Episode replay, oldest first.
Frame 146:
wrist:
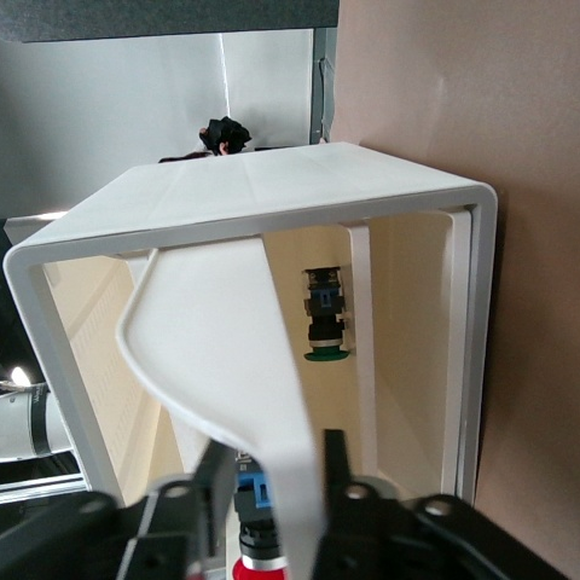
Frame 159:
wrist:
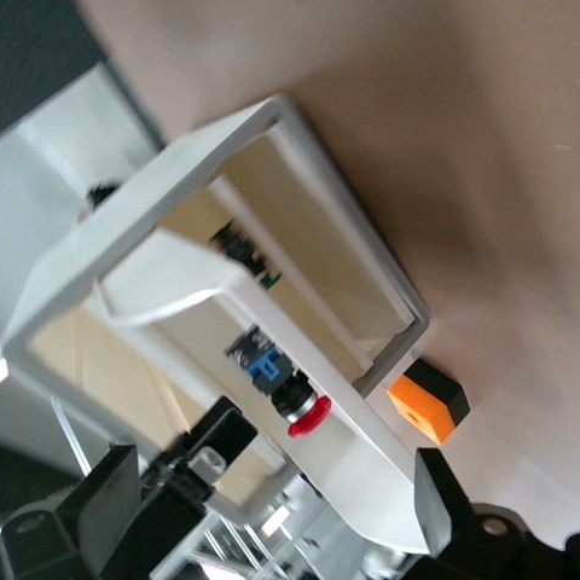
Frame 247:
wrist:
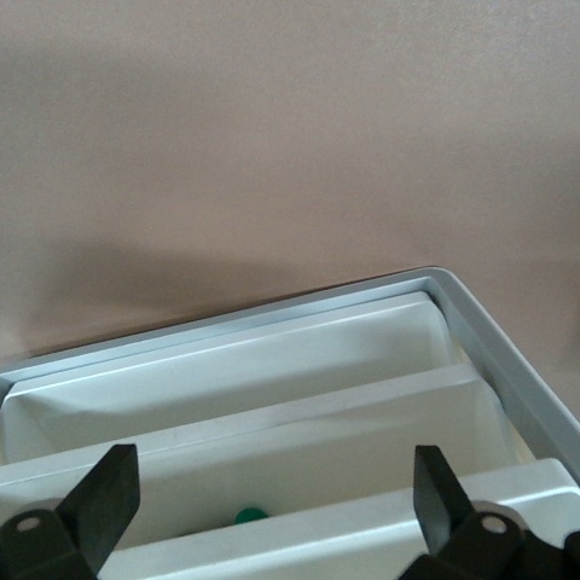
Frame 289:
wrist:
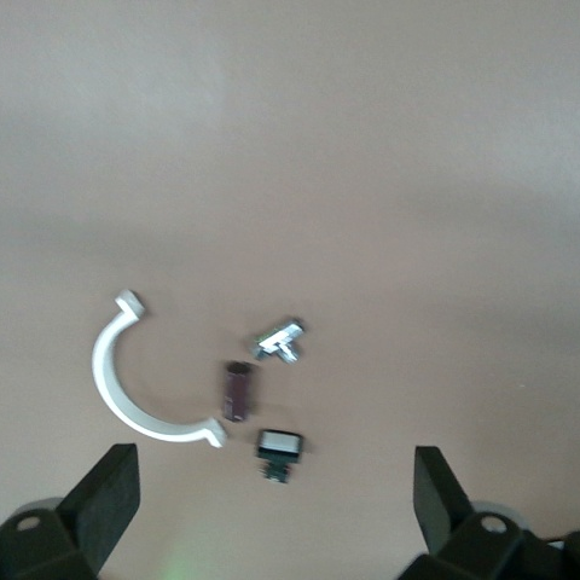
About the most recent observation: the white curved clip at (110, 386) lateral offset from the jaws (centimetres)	left 21.1
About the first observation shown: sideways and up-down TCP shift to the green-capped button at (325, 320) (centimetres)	right 2.7, up 2.0
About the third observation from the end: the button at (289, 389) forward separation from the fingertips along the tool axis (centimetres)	15.7
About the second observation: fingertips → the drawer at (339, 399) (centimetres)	10.2
